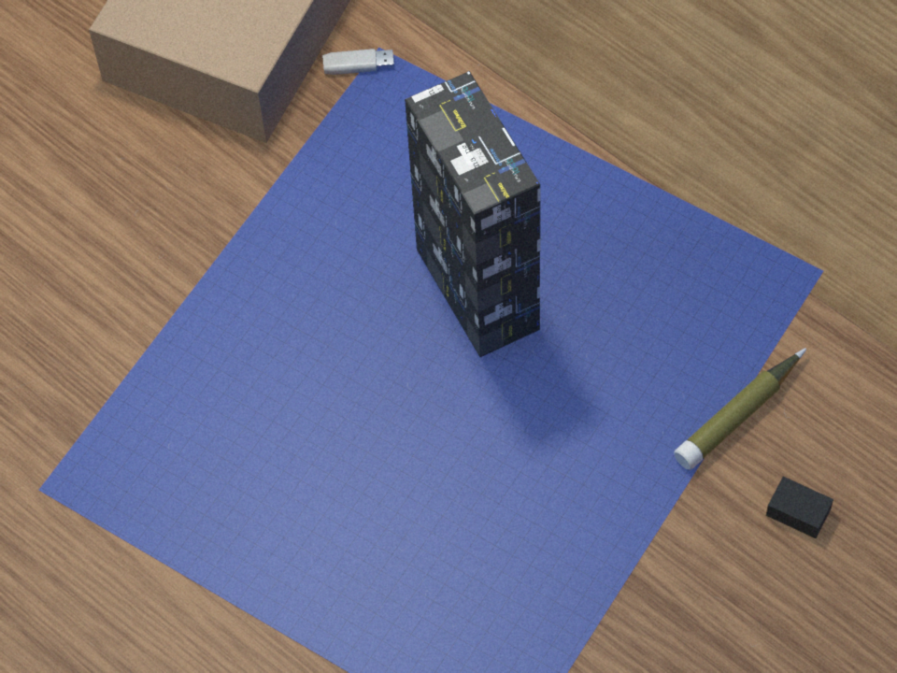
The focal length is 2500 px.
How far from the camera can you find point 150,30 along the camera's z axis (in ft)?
5.461

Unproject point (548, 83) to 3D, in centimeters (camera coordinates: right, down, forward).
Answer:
(9.9, -24.8, 245.8)

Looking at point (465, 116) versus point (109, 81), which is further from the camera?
point (109, 81)

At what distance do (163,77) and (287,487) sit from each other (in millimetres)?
303

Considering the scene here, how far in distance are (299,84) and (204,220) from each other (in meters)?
0.121

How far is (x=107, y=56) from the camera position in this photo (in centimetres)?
168.7

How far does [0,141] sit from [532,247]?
405 millimetres

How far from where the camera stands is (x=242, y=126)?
168.6cm

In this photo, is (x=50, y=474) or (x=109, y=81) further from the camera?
(x=109, y=81)

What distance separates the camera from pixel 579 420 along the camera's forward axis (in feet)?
5.197

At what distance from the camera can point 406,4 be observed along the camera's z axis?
250.9cm

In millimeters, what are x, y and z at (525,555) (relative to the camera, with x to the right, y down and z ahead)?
(47, 135, 1540)

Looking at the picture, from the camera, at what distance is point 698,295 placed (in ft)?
5.331

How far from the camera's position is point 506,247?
1504 millimetres

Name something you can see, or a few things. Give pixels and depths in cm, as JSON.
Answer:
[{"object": "block", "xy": [799, 507], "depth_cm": 153.4}, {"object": "marker", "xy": [734, 413], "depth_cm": 156.6}]

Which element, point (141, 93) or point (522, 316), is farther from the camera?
point (141, 93)

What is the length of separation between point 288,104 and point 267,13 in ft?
0.223

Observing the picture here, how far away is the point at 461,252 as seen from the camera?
5.013 ft
